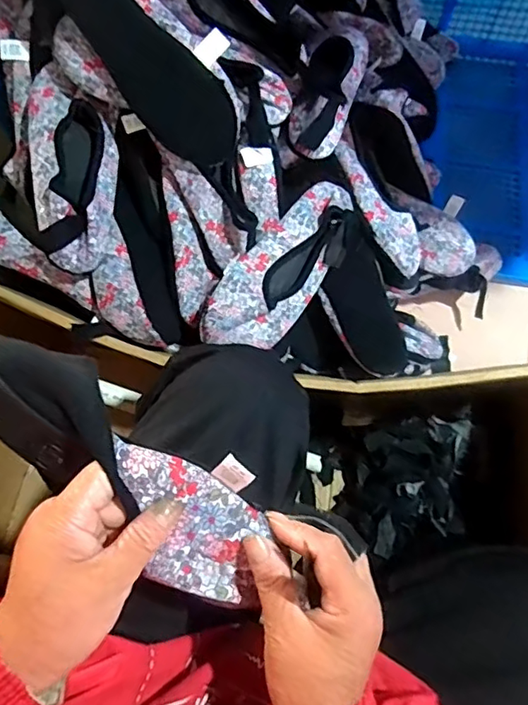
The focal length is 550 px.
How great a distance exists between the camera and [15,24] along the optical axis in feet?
2.094

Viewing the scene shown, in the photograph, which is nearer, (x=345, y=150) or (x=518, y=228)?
(x=345, y=150)

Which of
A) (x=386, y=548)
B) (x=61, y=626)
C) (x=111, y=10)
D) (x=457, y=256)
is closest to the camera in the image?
(x=61, y=626)

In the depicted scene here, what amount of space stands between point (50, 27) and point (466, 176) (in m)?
0.735

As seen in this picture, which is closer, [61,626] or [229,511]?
[61,626]

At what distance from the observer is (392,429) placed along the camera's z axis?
77.6 cm

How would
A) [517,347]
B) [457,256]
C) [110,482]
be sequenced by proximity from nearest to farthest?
[110,482]
[457,256]
[517,347]

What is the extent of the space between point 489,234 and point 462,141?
0.210m

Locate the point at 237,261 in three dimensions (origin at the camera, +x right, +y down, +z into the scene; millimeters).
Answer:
(-30, -102, 618)

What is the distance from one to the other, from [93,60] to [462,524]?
71.5 centimetres

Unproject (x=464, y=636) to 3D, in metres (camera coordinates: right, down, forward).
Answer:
(0.170, 0.242, 0.468)

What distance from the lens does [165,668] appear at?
38.7 centimetres

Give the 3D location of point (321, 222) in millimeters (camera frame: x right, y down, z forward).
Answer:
(69, -156, 660)

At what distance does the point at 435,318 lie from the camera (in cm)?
93.1

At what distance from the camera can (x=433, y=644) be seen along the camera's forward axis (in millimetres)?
469

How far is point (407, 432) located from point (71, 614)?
1.875 ft

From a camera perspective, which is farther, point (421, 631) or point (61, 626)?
point (421, 631)

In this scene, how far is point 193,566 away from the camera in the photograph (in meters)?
0.339

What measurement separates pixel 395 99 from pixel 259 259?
321 mm

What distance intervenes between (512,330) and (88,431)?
810mm

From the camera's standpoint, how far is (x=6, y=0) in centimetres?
66.1

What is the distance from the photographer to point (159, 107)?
585 millimetres

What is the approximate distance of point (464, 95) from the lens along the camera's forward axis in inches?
42.43
